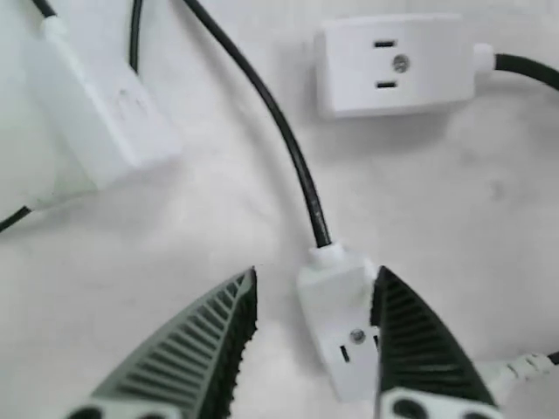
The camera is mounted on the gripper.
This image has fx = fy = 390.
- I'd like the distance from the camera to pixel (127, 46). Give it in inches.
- 6.1 in.
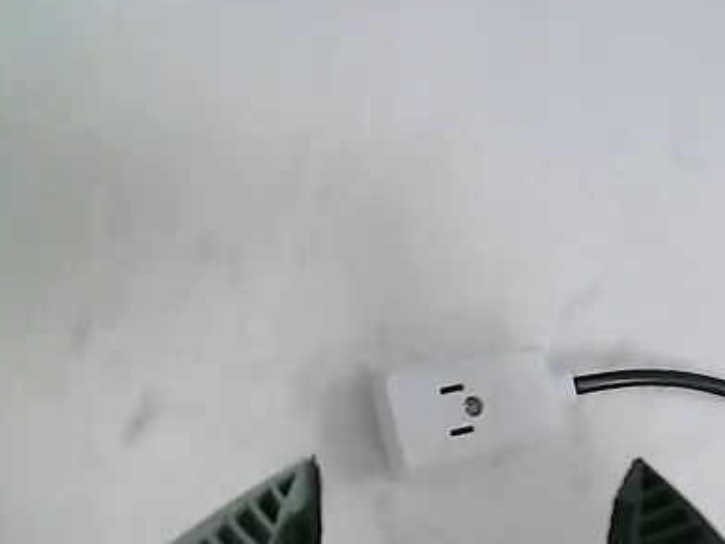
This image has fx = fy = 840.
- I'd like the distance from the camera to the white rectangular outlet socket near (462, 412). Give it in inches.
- 9.7 in.
